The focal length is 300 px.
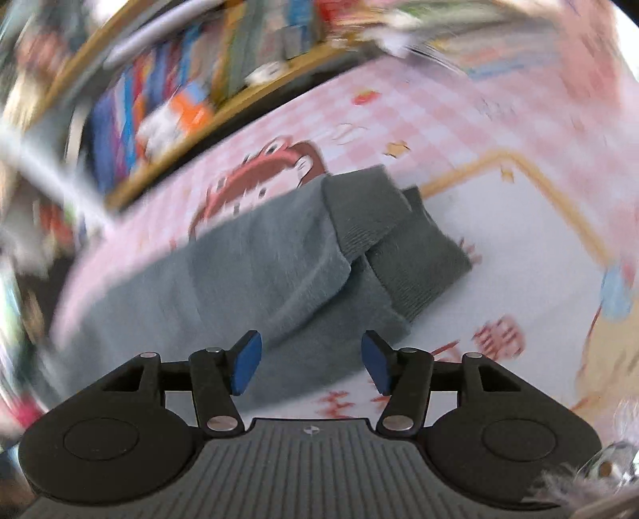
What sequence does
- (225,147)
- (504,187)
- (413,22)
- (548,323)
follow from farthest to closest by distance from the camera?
(225,147) > (413,22) > (504,187) > (548,323)

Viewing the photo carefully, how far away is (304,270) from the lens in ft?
0.569

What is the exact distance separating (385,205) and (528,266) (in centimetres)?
10.5

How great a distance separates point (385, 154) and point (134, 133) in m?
0.531

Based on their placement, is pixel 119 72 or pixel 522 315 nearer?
pixel 522 315

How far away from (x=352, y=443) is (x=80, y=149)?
2.306 feet

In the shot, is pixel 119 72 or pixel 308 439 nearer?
pixel 308 439

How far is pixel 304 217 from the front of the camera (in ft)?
0.609

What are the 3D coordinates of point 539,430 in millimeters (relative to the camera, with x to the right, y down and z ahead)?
(51, 37, 44)

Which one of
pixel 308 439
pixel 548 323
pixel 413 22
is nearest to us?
pixel 308 439

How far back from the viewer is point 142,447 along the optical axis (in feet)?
0.146

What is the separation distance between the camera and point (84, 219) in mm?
600

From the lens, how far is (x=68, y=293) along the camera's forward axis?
0.547 meters

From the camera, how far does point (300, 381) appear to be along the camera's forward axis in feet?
0.610

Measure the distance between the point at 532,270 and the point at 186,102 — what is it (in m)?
0.552

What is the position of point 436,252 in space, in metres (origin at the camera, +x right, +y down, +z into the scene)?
(0.078, -0.009, 0.174)

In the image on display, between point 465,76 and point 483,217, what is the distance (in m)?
0.233

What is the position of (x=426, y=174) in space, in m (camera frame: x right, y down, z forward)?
(0.100, -0.079, 0.235)

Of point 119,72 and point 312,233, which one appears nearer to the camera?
point 312,233

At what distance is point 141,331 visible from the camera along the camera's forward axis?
0.205 m

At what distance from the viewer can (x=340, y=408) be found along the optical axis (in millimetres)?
172

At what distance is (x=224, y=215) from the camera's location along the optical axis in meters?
0.344

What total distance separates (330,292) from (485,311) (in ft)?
0.320
